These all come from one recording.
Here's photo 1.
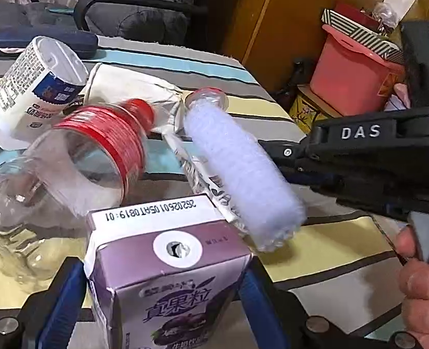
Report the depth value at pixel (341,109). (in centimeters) 84 cm
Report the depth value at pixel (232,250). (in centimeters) 11 cm
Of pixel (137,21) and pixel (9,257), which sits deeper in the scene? pixel (137,21)
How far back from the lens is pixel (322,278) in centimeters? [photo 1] 22 cm
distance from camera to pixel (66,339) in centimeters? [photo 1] 8 cm
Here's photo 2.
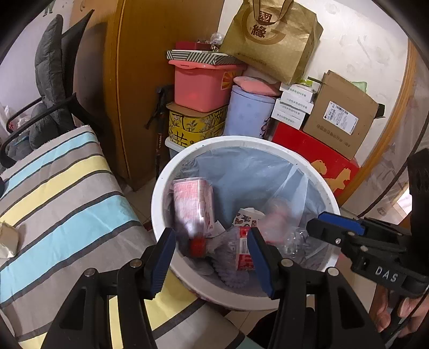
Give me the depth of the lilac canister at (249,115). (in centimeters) 58 cm
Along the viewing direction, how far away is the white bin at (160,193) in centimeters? 17 cm
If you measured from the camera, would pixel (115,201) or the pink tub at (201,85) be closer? pixel (115,201)
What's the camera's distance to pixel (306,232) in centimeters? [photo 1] 25 cm
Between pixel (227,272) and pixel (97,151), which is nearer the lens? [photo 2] pixel (227,272)
